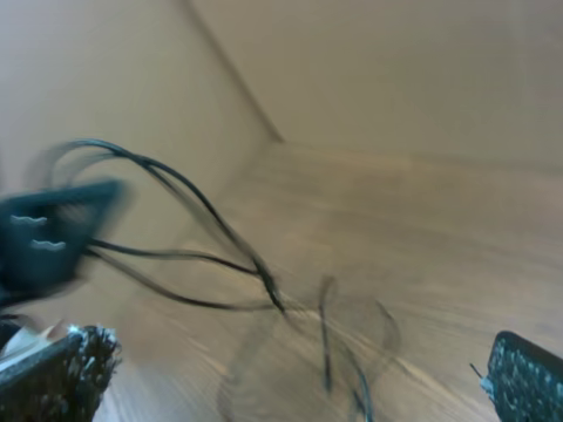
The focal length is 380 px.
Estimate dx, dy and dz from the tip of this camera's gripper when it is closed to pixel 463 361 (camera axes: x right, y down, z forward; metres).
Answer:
(0.224, 0.155, 0.367)

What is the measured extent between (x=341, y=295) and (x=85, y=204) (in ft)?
1.496

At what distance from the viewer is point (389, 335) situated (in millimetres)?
540

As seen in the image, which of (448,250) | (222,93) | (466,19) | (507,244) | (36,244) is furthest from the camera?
(222,93)

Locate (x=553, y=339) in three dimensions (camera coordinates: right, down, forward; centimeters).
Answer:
(31.8, 15.1, 42.2)

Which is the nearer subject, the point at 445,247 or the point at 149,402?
the point at 445,247

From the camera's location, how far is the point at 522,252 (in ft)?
1.667

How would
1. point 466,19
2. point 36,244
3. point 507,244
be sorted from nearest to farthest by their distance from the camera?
point 36,244, point 466,19, point 507,244

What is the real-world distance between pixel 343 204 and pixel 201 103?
0.496 metres

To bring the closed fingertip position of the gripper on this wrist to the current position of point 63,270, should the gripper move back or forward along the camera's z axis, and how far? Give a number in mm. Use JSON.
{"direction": "forward", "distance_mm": 170}

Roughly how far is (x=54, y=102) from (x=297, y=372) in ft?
2.450

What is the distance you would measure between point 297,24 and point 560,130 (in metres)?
0.479

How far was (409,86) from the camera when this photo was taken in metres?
0.640

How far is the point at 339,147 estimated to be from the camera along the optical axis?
93.5cm

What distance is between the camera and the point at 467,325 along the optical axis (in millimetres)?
488

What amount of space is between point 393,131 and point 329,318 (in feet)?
1.291

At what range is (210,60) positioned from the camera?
1.011 m

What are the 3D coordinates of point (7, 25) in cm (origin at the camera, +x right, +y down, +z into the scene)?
(-53.3, -36.3, 77.1)

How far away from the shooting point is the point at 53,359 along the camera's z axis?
0.077m

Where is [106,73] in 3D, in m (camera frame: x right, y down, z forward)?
(-0.396, -0.313, 0.885)

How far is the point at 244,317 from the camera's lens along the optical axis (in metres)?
0.732

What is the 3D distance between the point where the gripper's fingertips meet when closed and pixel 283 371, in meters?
0.553

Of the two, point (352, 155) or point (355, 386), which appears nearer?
point (355, 386)

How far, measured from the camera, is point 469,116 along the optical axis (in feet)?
1.978

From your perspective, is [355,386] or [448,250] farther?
[448,250]

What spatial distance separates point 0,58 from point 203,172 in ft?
1.599

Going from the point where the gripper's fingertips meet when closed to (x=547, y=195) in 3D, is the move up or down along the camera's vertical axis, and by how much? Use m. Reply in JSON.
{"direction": "up", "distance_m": 0.058}
